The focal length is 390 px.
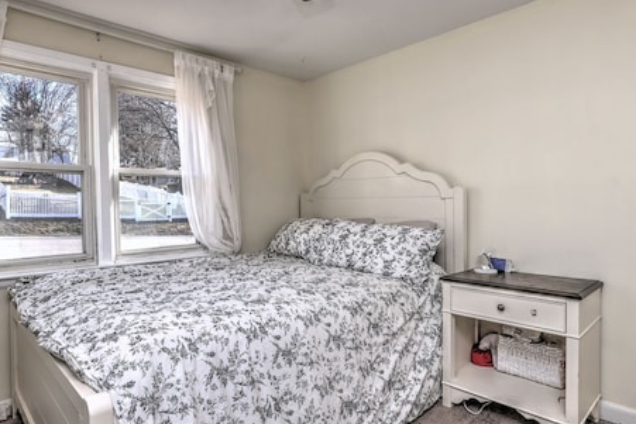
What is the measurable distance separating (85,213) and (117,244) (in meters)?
0.27

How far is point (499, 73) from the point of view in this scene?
2334 millimetres

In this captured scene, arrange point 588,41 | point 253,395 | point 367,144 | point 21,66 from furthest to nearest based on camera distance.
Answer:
point 367,144 → point 21,66 → point 588,41 → point 253,395

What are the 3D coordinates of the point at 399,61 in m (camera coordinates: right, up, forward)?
(0.62, 1.12, 2.86)

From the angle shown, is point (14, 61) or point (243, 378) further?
point (14, 61)

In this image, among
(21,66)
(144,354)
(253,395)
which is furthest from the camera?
(21,66)

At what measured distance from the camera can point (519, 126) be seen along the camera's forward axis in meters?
2.25

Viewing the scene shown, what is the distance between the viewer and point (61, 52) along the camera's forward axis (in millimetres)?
2402

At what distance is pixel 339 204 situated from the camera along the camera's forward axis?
3.25 metres

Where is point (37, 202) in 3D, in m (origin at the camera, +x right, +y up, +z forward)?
(-1.66, 0.06, 2.43)

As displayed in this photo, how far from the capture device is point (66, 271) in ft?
7.83

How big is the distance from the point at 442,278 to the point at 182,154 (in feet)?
6.38

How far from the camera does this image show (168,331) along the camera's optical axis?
4.20 feet

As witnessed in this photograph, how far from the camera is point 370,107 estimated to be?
10.2ft

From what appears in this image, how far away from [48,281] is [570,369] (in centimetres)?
263

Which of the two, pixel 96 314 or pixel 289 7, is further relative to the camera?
pixel 289 7

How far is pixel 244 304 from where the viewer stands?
1.59 meters

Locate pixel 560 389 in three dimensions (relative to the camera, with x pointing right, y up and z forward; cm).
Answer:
(127, -93, 196)

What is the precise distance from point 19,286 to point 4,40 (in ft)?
4.42

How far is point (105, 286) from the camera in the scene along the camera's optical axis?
6.54ft

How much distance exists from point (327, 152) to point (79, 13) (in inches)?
76.8

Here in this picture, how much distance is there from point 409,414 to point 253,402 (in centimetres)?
98

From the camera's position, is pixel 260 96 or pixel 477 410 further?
pixel 260 96
